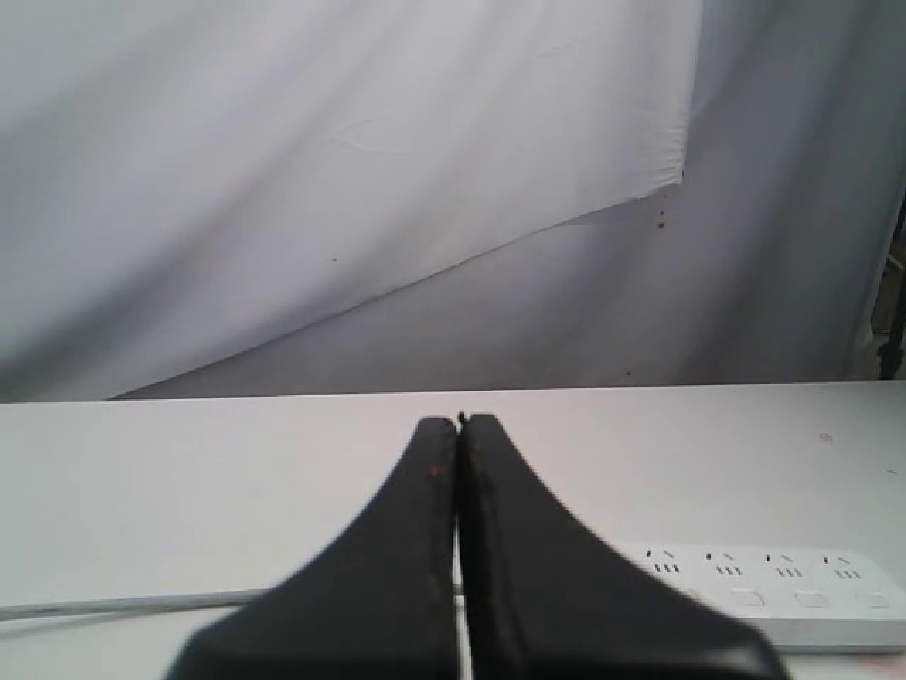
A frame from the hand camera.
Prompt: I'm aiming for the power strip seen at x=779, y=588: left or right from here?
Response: Right.

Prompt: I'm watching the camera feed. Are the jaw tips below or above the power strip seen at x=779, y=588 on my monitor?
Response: Above.

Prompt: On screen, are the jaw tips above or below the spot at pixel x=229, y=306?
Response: Below.

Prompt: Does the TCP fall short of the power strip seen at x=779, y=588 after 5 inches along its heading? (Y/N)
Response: Y.

